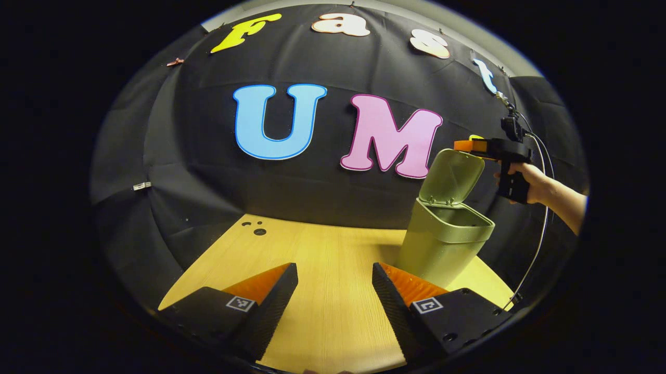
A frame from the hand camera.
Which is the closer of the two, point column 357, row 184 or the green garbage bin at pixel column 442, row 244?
green garbage bin at pixel column 442, row 244
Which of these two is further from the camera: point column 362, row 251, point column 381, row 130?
point column 362, row 251
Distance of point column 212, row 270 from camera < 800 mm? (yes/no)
yes
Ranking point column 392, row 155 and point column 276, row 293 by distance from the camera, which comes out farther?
point column 392, row 155
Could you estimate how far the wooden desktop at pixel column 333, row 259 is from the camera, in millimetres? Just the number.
508
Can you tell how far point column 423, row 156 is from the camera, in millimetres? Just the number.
528
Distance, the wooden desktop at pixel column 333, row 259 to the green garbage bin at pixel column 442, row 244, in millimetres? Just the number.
347
